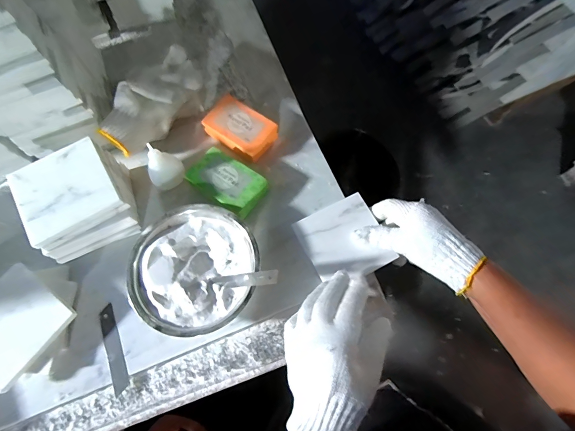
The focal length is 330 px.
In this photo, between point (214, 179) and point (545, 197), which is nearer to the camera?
point (214, 179)

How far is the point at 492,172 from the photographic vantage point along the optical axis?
145.4 centimetres

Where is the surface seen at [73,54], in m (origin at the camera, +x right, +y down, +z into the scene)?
(-0.276, -0.207, 0.425)

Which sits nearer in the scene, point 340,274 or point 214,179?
point 340,274

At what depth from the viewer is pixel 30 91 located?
1.132 feet

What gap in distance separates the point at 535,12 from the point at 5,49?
142.2 centimetres

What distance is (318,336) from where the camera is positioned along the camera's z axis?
320 millimetres

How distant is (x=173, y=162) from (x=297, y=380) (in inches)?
11.42

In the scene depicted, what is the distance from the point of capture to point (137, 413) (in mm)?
378

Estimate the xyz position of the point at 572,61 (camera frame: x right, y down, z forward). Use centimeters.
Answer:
(104.1, -56.5, 120.5)

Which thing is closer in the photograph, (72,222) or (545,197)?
(72,222)

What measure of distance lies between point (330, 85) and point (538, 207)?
1.077 meters

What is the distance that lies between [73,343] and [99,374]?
0.051 meters

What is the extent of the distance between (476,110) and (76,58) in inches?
52.81

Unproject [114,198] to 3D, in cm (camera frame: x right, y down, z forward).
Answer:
(-19.4, -1.9, 37.0)

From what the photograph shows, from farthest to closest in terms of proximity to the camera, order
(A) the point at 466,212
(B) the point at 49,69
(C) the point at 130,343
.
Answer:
(A) the point at 466,212 > (C) the point at 130,343 > (B) the point at 49,69

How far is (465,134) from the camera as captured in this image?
1473mm

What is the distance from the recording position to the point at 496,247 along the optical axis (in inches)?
50.62

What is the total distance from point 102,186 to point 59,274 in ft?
0.417

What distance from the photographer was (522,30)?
107.9 cm

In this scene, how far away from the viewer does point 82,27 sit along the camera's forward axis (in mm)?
485

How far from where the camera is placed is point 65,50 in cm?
40.5

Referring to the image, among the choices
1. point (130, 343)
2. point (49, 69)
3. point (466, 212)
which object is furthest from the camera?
point (466, 212)
